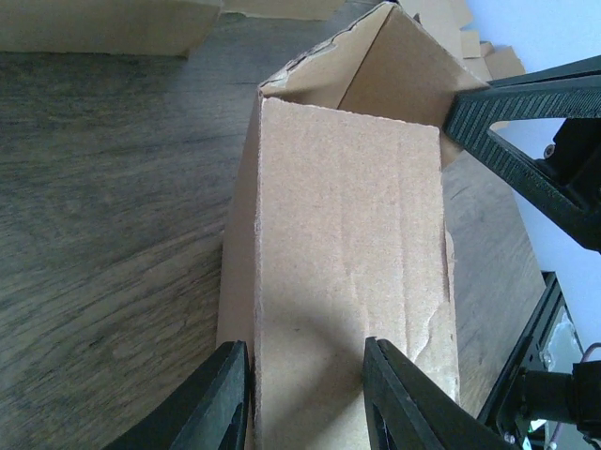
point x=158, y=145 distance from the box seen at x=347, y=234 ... 20.3 cm
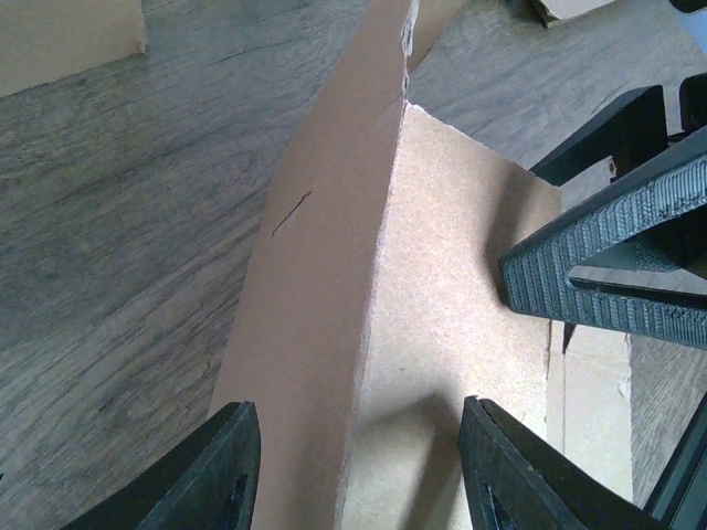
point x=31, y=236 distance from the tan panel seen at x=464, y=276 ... 23.5 cm
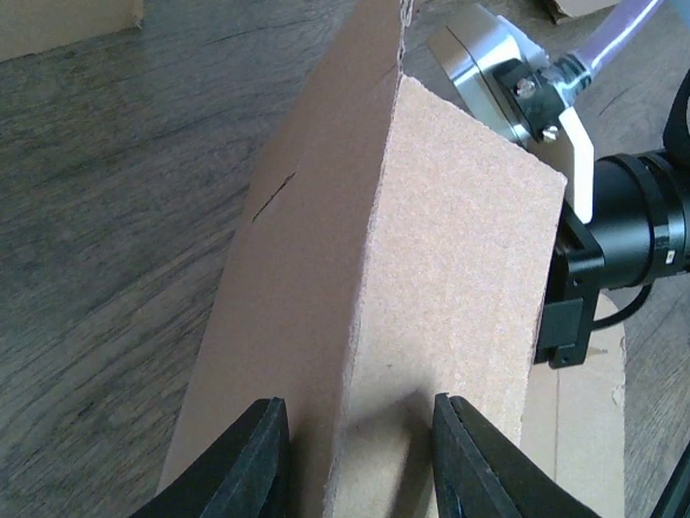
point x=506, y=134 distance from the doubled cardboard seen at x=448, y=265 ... 7.6 cm
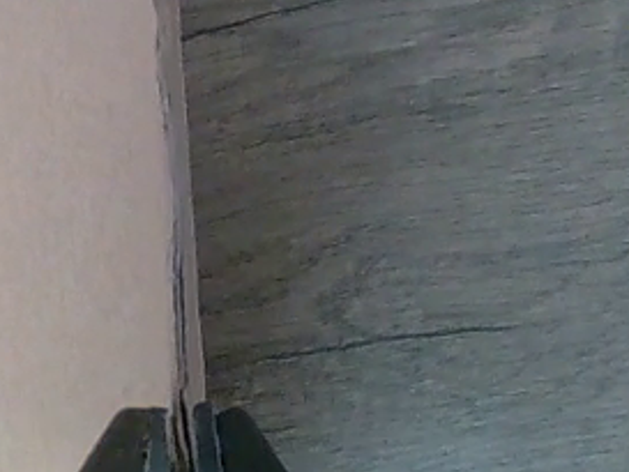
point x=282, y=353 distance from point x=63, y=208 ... 8.1 cm
